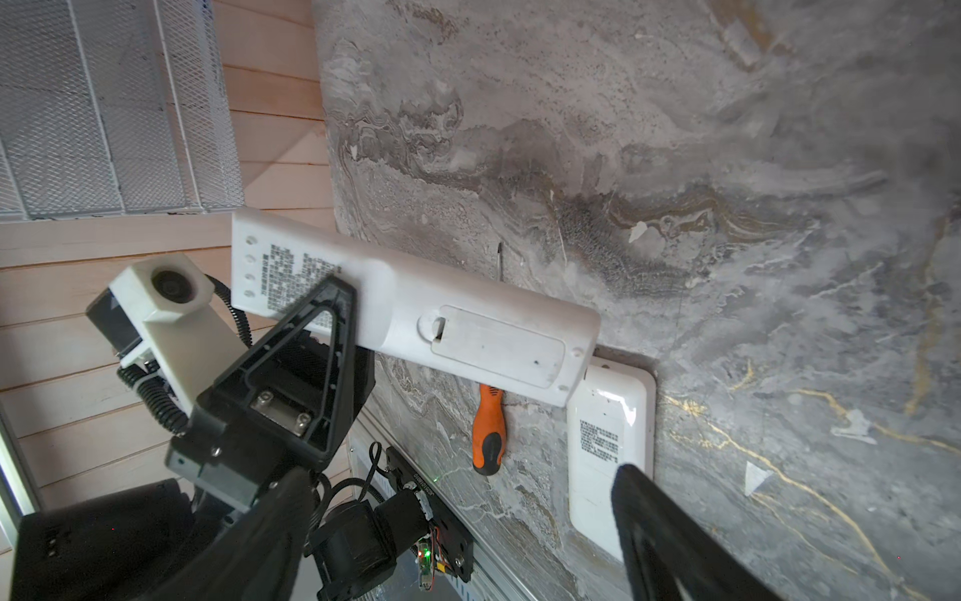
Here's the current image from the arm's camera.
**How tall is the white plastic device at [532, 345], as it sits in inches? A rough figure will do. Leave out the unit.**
7

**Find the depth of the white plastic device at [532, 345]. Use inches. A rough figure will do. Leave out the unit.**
6

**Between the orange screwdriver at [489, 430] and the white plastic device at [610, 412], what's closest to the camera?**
white plastic device

